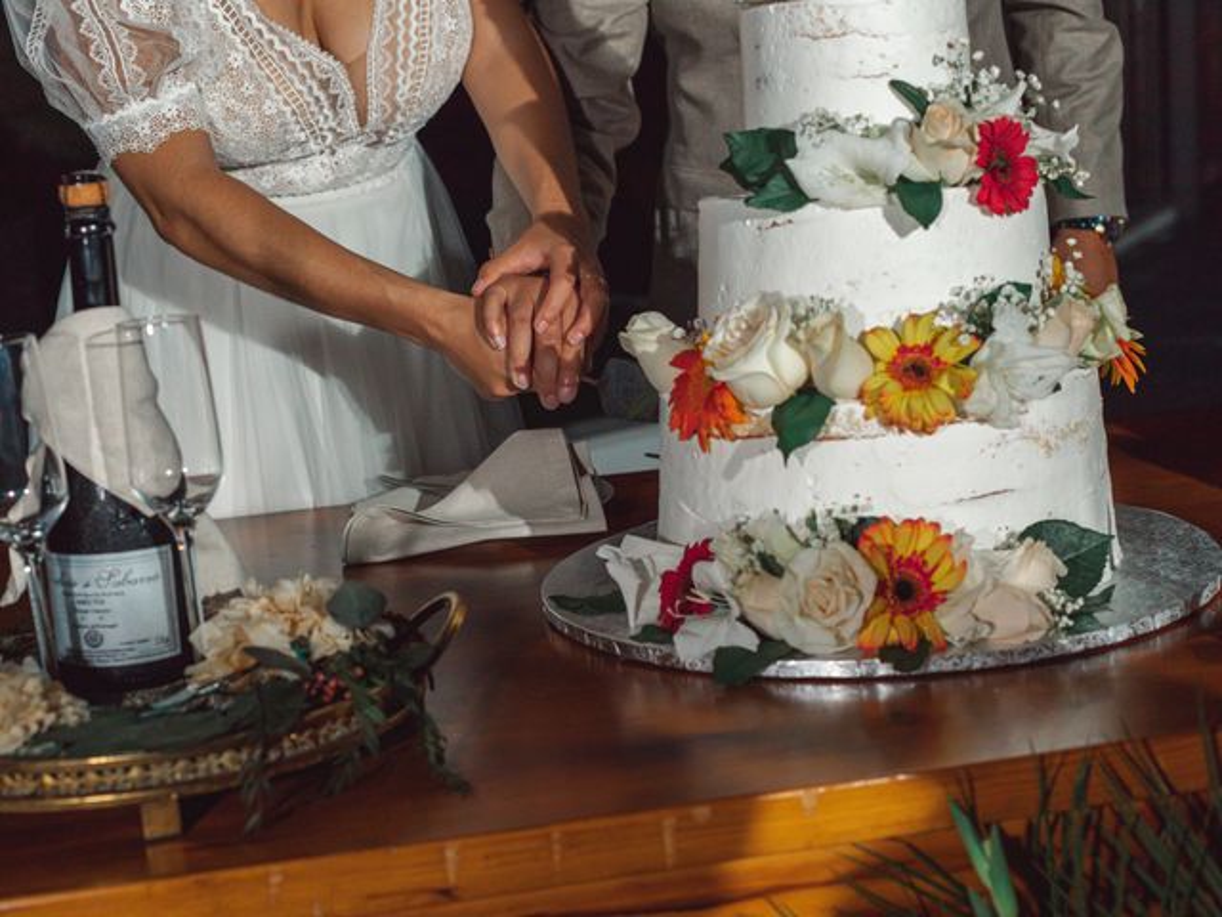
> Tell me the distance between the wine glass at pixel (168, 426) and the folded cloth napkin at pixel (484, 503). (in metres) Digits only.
0.554
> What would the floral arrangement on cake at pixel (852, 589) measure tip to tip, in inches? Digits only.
13.0
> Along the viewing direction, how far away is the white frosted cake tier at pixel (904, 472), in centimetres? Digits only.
172.6
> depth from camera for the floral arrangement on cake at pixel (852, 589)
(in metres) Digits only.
1.668
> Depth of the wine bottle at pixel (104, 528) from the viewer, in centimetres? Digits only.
163.4
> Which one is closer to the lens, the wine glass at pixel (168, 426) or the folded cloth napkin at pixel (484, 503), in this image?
wine glass
